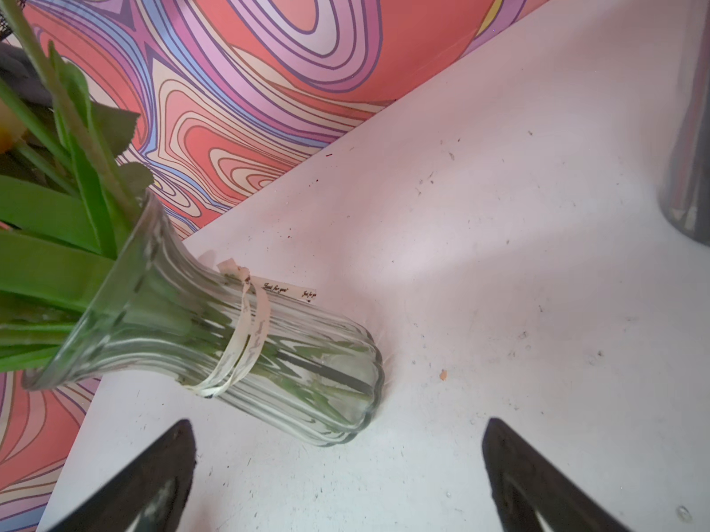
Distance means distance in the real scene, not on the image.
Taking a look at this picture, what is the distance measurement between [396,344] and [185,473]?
21.0cm

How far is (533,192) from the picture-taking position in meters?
0.268

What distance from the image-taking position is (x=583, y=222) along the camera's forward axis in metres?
0.234

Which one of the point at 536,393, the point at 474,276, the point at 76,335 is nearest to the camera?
the point at 76,335

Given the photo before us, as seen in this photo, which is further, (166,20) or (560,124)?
(166,20)

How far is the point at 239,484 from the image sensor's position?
30.5 centimetres

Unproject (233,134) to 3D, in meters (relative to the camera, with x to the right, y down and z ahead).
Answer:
(-0.235, -0.236, 0.558)

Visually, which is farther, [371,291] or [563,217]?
[371,291]

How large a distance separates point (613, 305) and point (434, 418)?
5.50 inches

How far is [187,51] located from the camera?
1.489 feet

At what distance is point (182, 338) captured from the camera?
0.148m

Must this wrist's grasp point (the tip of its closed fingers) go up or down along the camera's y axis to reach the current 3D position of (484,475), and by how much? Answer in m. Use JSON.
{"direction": "down", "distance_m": 0.077}

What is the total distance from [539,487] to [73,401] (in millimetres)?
927

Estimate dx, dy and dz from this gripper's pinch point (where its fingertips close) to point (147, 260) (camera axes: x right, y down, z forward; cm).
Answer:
(-8.7, -5.3, 3.0)

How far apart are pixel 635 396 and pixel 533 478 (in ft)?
0.518

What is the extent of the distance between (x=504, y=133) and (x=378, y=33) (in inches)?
9.51

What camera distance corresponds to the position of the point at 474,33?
0.417 m

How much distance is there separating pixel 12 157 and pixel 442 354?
289 mm

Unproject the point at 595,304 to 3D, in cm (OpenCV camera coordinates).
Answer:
(16.0, 2.4, 20.7)

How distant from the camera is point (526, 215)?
26.2 cm

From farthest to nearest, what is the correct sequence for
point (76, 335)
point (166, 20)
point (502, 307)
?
1. point (166, 20)
2. point (502, 307)
3. point (76, 335)

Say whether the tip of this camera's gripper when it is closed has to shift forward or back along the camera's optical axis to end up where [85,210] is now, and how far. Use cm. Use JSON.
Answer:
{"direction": "forward", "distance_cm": 2.7}

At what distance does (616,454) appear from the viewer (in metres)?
0.171

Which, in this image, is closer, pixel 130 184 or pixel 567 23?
pixel 130 184

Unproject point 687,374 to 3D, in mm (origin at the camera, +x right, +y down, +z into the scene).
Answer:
(179, 55, 171)

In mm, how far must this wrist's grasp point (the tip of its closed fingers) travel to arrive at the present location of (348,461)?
189

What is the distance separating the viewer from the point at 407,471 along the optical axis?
0.225 m
